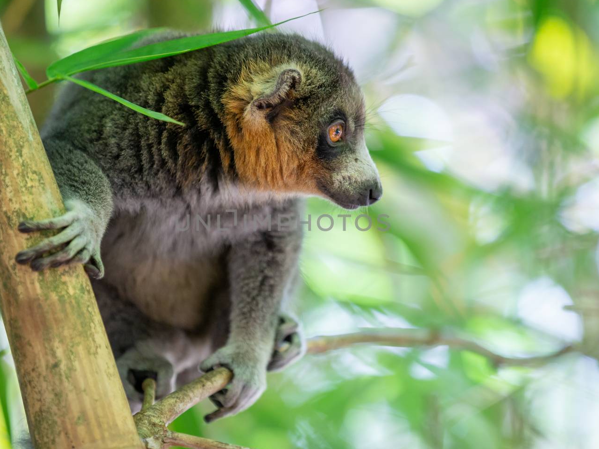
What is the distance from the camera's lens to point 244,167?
10.0 ft

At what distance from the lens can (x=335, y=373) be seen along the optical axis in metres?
5.24

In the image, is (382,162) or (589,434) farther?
(589,434)

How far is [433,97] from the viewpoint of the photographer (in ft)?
24.5

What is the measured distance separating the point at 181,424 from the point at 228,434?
1681 millimetres

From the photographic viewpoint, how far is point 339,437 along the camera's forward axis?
4.52m

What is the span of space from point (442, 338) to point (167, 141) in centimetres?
191

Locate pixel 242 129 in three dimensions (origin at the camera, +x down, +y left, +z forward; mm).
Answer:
(-424, 254, 3001)

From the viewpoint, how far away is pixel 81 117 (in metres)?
2.89

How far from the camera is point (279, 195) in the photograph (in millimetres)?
3236

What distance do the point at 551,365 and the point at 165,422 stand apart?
342 centimetres

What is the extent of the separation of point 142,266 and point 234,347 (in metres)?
0.61

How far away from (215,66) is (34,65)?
1428 mm

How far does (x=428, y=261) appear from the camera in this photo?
14.8 feet

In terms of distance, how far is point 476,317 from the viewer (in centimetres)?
594

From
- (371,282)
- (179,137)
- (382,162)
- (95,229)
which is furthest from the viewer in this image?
(371,282)

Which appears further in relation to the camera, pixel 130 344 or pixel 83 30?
pixel 83 30

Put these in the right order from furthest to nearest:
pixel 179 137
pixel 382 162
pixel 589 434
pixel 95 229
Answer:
pixel 589 434, pixel 382 162, pixel 179 137, pixel 95 229

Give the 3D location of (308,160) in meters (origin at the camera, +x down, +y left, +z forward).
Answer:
(-0.29, -0.04, 3.08)

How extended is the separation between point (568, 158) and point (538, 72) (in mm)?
1529

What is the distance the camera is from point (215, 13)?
4474 mm

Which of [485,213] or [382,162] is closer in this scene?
[382,162]

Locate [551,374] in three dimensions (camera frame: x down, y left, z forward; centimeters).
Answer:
(111, -187, 509)
